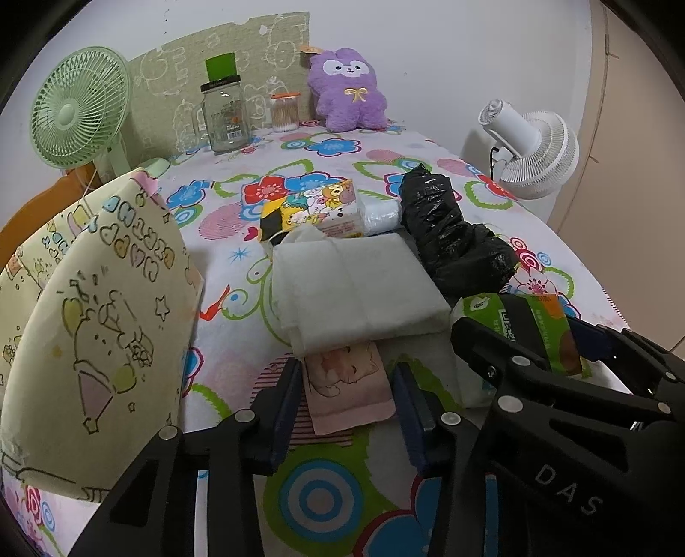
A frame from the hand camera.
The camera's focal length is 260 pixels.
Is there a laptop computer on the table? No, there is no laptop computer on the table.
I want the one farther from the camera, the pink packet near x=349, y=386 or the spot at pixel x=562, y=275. The spot at pixel x=562, y=275.
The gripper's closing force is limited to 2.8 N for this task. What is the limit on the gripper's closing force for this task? The gripper's closing force is limited to 2.8 N.
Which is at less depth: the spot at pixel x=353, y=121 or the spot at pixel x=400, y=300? The spot at pixel x=400, y=300.
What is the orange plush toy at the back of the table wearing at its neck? The plush toy is purple; it wears a yellow bow.
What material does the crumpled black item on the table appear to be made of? Thin plastic
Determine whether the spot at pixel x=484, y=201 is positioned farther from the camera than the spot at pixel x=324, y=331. Yes.
